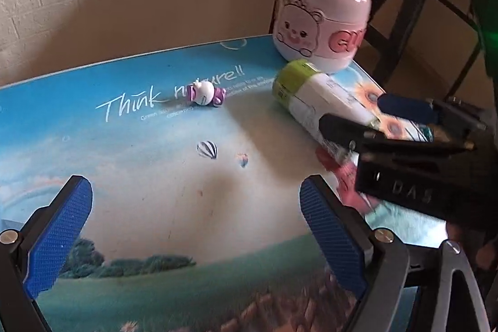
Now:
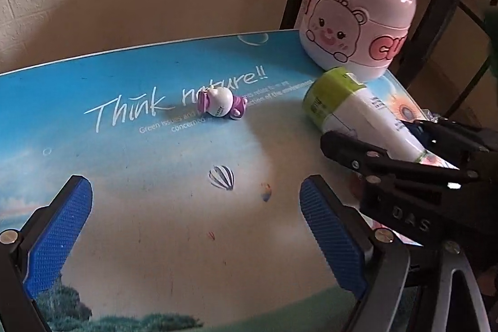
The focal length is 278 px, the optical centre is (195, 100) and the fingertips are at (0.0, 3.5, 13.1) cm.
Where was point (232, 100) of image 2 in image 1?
[213, 91]
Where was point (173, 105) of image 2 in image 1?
[167, 98]
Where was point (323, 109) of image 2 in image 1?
[287, 93]
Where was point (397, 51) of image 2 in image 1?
[358, 44]
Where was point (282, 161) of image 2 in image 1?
[256, 136]
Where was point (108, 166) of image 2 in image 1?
[118, 146]
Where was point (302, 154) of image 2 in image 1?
[273, 130]
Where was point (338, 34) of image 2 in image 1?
[301, 33]
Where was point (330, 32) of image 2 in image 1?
[294, 33]
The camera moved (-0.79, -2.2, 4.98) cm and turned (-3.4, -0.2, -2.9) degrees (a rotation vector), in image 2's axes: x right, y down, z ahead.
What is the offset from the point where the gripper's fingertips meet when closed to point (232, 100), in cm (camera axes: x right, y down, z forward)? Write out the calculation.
Same point in image 1: (213, 91)
Lens distortion: small
With the camera's turn undone = (213, 91) rotated by (3.4, 0.2, 2.9) degrees = (215, 75)
Shift in y = 75 − 100 = -25 px
Pixels from centre = 75 − 100 = -25 px
Depth = (focal length × move down − pixels from centre × move ahead) ÷ shift = (278 × (-2.2) − (-25) × 4.98) ÷ (-25) = (-611.6 − (-124.5)) ÷ (-25) = -487.1 ÷ (-25) = 19.5 cm
Right of the camera = (x − centre x) × depth ÷ focal length = (232 − 195) × 19.5 ÷ 278 = 2.6 cm
Down from the camera = (y − centre y) × depth ÷ focal length = (100 − 100) × 19.5 ÷ 278 = 0.0 cm
Offset = (right, down, depth) − fingertips = (2.6, 0.0, 19.5) − (0.0, 3.5, 13.1) = (2.6, -3.5, 6.4) cm
Is that point where the fingertips would close? no
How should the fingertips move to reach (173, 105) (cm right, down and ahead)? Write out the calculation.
Same point in image 1: (167, 98)
Lens distortion: small
With the camera's turn undone = (167, 98) rotated by (3.4, 0.2, 2.9) degrees = (168, 80)
Shift in y = 80 − 105 = -25 px
Pixels from centre = 80 − 100 = -20 px
Depth = (focal length × move down − pixels from centre × move ahead) ÷ shift = (278 × (-2.2) − (-20) × 4.98) ÷ (-25) = (-611.6 − (-99.6)) ÷ (-25) = -512 ÷ (-25) = 20.5 cm
Right of the camera = (x − centre x) × depth ÷ focal length = (173 − 195) × 20.5 ÷ 278 = -1.6 cm
Down from the camera = (y − centre y) × depth ÷ focal length = (105 − 100) × 20.5 ÷ 278 = 0.4 cm
Offset = (right, down, depth) − fingertips = (-1.6, 0.4, 20.5) − (0.0, 3.5, 13.1) = (-1.6, -3.1, 7.4) cm
Is that point where the fingertips would close? no
